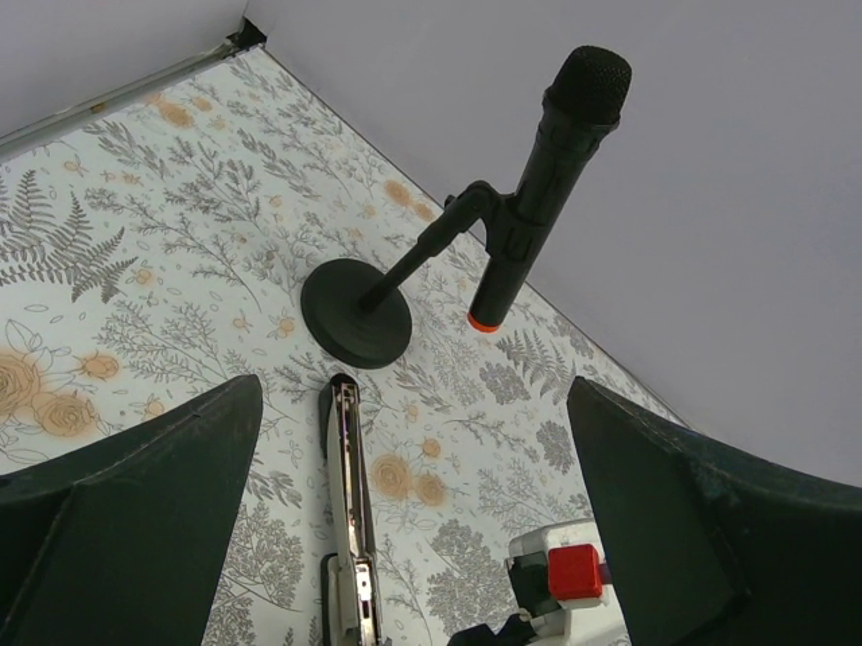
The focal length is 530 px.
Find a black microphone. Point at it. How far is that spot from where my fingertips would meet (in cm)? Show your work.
Where the fingertips would meet: pixel (415, 391), depth ≈ 14.9 cm
Black microphone: pixel (585, 100), depth ≈ 30.9 cm
Ahead = object depth - fingertip depth = 30.9 - 14.9 = 16.0 cm
Right of the fingertips ≈ 9.8 cm
Down from the fingertips ≈ -15.2 cm
Distance = √(ahead² + right² + down²) = √(16.0² + 9.8² + (-15.2)²) = 24.1 cm
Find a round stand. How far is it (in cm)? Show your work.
Pixel: (367, 339)
Opposite edges: (313, 271), (398, 356)
Size in the image = √((398 - 313)² + (356 - 271)²) = 120 px
Real size ≈ 11.1 cm
Depth = focal length × real size / size in the image = 530 × 11.1 / 120 = 49.0 cm
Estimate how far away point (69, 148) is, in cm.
41.7
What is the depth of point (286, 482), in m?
0.387
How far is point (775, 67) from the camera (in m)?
0.505
